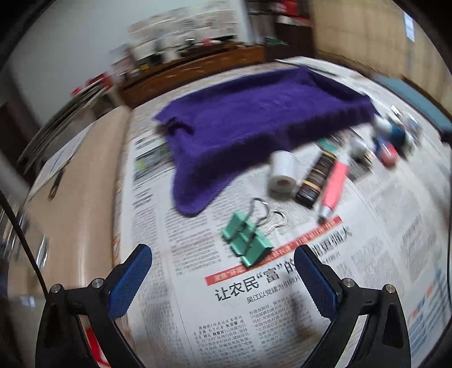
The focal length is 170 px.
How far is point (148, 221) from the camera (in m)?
0.19
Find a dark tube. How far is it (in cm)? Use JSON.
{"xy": [314, 181], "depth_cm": 15.6}
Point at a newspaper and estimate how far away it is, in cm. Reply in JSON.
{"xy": [282, 311], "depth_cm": 11.0}
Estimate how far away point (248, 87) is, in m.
0.32
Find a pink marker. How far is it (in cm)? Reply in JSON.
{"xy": [333, 187], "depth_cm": 14.6}
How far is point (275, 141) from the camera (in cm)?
18.7
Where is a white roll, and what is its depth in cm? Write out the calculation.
Pixel: (283, 172)
Edge pixels: (269, 171), (294, 173)
Span in pixels = √((294 - 269)² + (173 - 171)²) = 25 px
Actual span ≈ 2.3 cm
Depth = focal length · actual span / span in pixels = 170 · 2.3 / 25 = 15.6 cm
